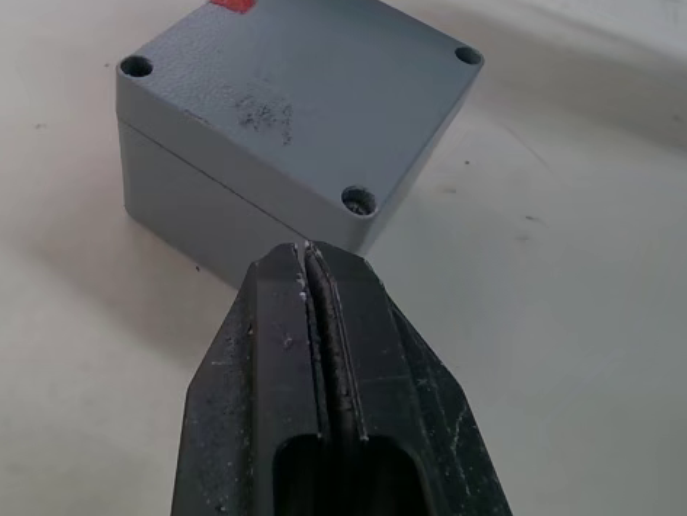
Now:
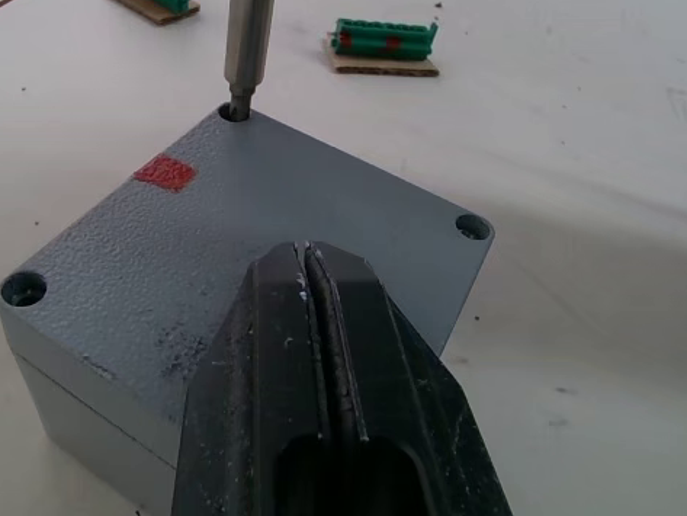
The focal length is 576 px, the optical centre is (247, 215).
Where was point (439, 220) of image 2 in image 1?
[440, 49]
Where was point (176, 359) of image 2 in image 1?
[249, 116]
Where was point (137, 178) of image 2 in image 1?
[211, 1]
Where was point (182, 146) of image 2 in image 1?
out of view
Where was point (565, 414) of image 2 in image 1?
[531, 233]
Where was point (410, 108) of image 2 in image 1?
out of view
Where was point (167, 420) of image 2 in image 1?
[245, 148]
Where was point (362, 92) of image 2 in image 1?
out of view
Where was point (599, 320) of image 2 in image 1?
[568, 172]
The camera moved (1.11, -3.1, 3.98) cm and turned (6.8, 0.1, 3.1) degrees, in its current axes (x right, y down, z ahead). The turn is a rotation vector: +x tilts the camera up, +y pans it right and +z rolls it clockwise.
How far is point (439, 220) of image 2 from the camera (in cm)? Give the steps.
Match in image 1: (440, 49)
Lens distortion: small
With the camera's turn undone = (440, 49) rotated by (-6.8, -0.1, -3.1) degrees = (426, 111)
Disparity in y = 111 − 220 = -109 px
Pixels from centre = 111 − 215 = -104 px
Depth = (focal length × move down − pixels from centre × move ahead) / disparity = (576 × (-3.1) − (-104) × 3.98) / (-109) = (-1785.6 − (-413.92)) / (-109) = -1371.68 / (-109) = 12.6 cm
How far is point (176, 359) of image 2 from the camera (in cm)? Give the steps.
Match in image 1: (249, 116)
Lens distortion: small
With the camera's turn undone = (249, 116) rotated by (-6.8, -0.1, -3.1) degrees = (245, 185)
Disparity in y = 185 − 359 = -174 px
Pixels from centre = 185 − 215 = -30 px
Depth = (focal length × move down − pixels from centre × move ahead) / disparity = (576 × (-3.1) − (-30) × 3.98) / (-174) = (-1785.6 − (-119.4)) / (-174) = -1666.2 / (-174) = 9.6 cm
